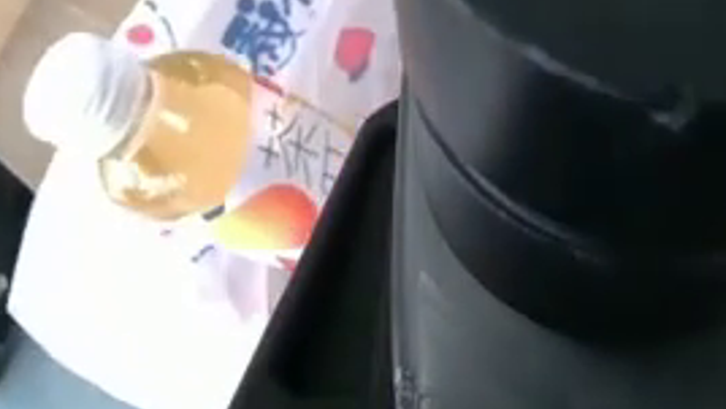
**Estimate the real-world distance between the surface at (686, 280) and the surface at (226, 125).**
0.276 m

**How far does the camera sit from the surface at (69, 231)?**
0.387 m

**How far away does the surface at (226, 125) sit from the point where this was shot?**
0.323 m

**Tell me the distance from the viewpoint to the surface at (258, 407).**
0.084 m

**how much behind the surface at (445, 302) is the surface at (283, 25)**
0.379 m

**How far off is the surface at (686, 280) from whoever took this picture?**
0.058 m

